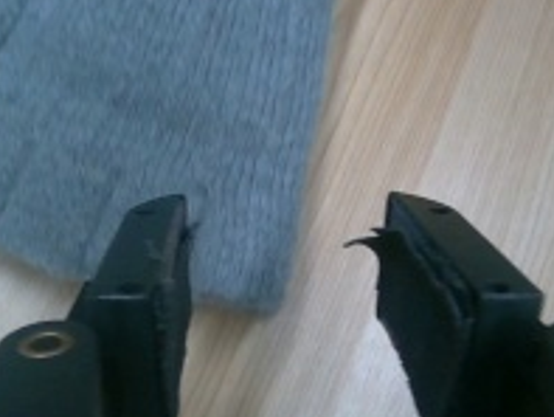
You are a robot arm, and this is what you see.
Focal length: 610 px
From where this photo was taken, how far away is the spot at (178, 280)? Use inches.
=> About 3.6 in
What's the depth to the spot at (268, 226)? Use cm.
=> About 15.2 cm
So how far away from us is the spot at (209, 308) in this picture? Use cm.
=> About 14.8 cm
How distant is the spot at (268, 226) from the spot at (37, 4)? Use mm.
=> About 81 mm
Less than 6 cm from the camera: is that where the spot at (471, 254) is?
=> No
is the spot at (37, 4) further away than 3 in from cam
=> Yes
